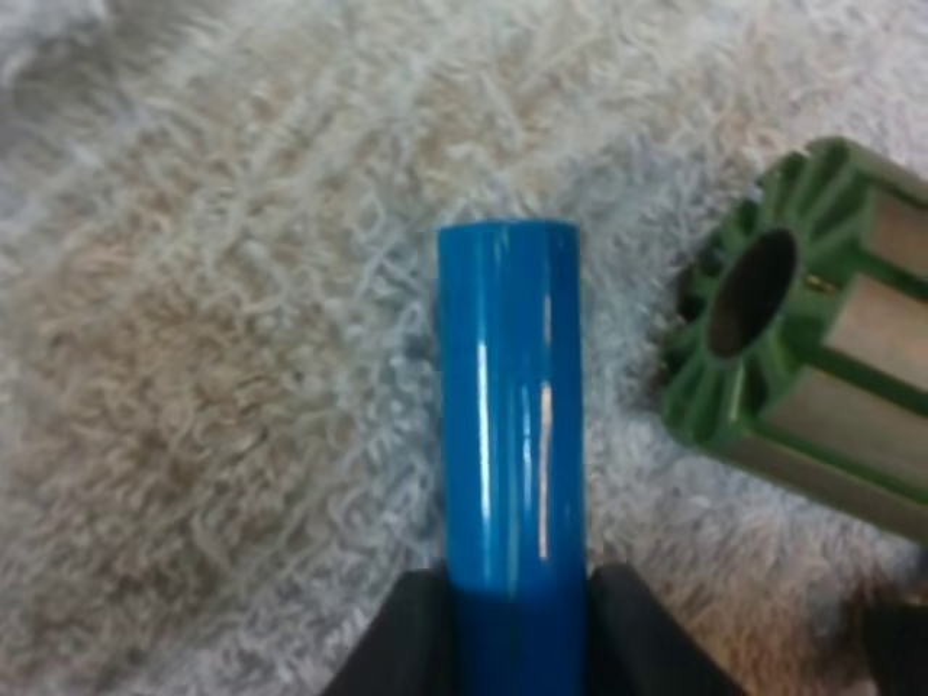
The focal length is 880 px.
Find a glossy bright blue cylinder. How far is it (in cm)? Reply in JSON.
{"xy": [512, 421], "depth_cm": 8.9}
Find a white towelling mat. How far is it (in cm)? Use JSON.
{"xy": [218, 289], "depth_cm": 11.1}
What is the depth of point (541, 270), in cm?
9.0
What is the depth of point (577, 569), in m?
0.092
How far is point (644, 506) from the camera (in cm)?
12.5
